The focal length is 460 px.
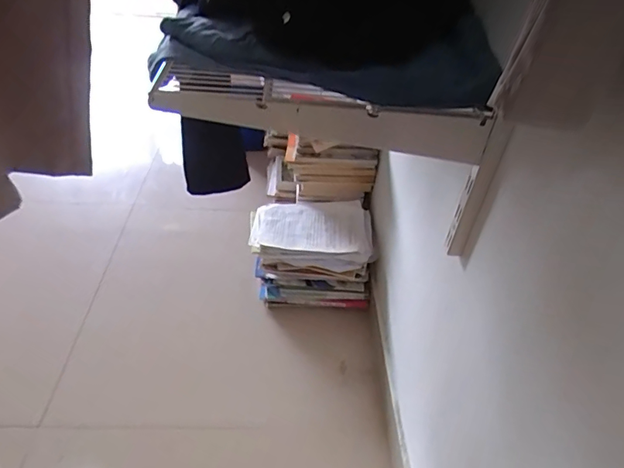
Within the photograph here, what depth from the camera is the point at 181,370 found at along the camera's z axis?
1178mm

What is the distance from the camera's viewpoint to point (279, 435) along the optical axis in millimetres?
1059

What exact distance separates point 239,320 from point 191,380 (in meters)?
0.20

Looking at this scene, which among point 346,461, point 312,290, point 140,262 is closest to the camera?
point 346,461

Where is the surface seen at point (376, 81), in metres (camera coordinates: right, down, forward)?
(0.081, -0.194, 0.578)

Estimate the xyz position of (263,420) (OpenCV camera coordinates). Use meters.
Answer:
(-0.115, 0.443, 1.080)

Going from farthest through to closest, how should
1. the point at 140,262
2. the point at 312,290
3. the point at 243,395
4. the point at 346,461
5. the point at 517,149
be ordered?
the point at 140,262
the point at 312,290
the point at 243,395
the point at 346,461
the point at 517,149

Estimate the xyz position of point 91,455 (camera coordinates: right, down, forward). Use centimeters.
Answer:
(-48.6, 48.8, 100.4)

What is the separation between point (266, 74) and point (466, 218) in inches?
13.28

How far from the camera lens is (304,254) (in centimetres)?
123.1

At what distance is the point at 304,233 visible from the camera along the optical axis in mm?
1282

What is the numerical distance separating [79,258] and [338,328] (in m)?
0.80

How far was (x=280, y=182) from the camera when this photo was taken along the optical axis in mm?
1612

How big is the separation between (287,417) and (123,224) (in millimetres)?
824

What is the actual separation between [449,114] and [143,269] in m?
1.12

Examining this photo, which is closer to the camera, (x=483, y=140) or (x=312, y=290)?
(x=483, y=140)

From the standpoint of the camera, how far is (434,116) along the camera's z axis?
540 mm

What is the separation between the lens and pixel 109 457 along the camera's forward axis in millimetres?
1002

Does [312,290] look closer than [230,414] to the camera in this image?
No

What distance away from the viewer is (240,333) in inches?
48.95

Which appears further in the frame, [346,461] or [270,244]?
[270,244]

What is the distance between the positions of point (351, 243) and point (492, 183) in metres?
0.71

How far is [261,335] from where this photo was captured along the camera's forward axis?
48.82 inches
